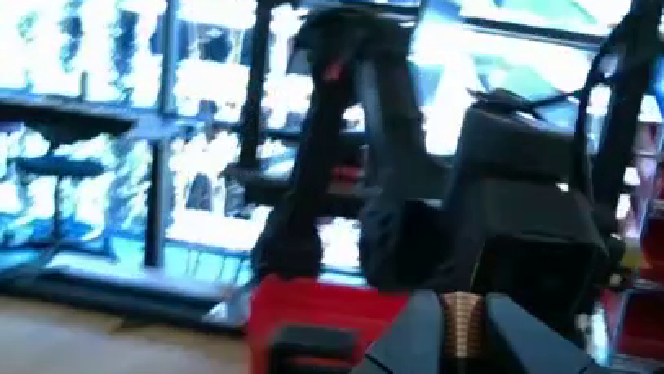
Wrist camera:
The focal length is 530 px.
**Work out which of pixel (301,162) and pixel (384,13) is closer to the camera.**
Pixel (384,13).

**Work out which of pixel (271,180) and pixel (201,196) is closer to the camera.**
Pixel (271,180).

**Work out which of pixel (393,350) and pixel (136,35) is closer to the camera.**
Pixel (393,350).

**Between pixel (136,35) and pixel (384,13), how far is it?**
Around 3.281 metres.

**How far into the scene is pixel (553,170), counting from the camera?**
Around 0.240 metres.

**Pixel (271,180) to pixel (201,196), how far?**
Around 2.353 metres.

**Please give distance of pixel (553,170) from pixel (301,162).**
Around 0.359 metres.

